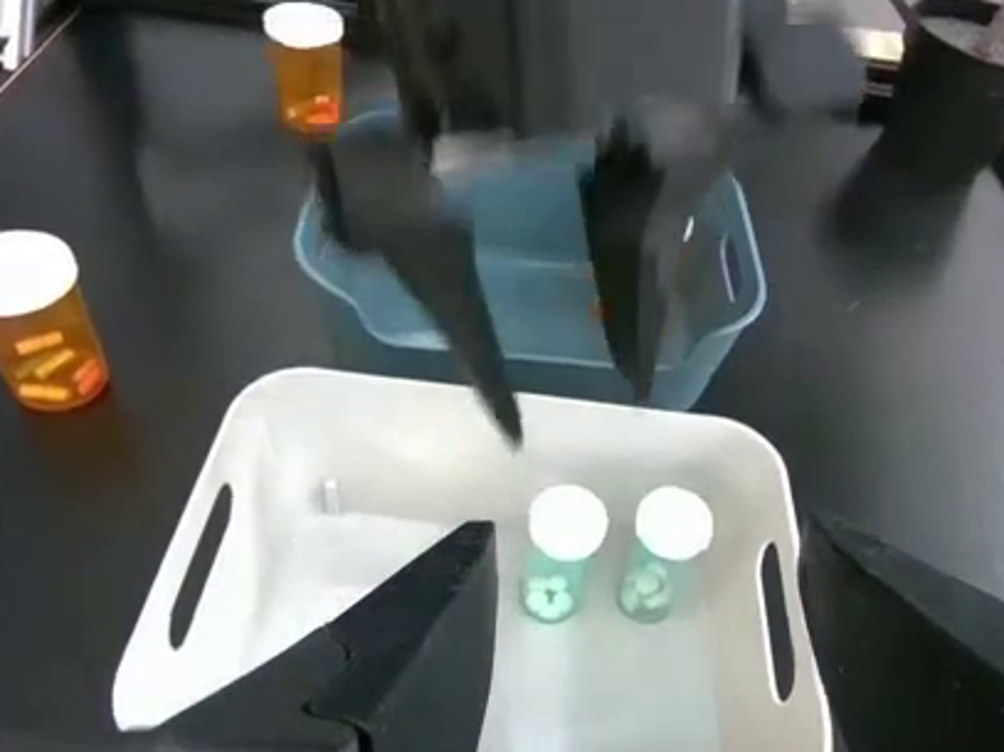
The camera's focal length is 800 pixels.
Panning a tight window horizontally from the white cap at <11, 272> toward the small teal bottle at <674, 528>: is that a pan to the right or left?
Options: left | right

right

If the arm reached for the image centre instead of the white cap at <11, 272>, which way would it need to shift to reach the white cap at <11, 272>, right or left?
Options: left | right

left

